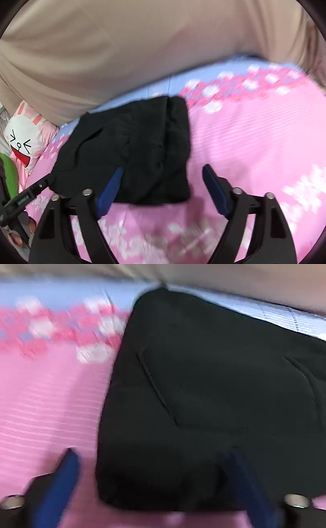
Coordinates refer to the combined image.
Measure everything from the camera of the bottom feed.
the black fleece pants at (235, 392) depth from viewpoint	15.1 centimetres
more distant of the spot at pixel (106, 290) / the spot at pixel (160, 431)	The spot at pixel (106, 290)
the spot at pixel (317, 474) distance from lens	12.9 centimetres
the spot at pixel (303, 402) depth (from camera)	15.0 centimetres
